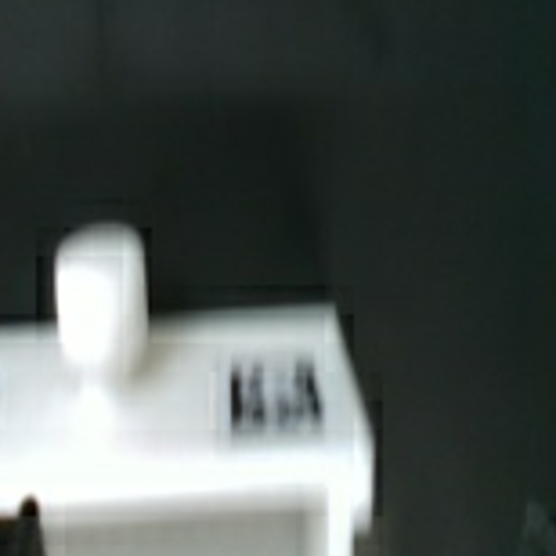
Q1. The spot at pixel (294, 406) is it farther from camera than the spot at pixel (528, 175)?
A1. No.

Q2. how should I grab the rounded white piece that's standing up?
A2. Close the jaws gently around its sides, above the narrower base.

Q3. Ranking the spot at pixel (41, 305) and the spot at pixel (30, 398) by distance from the camera, which comes out farther?
A3. The spot at pixel (41, 305).

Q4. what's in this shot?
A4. A blurry view of a white box-like or table-like object with a rounded white piece on top and dark lettering, against a dark background.

Q5. how far away is the spot at pixel (232, 518) from the camera in this shot
[mm]
A5. 163 mm.

Q6. Say the depth of the small rounded white knob at (99, 305). [mm]
A6. 115 mm.

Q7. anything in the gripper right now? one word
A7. Nothing

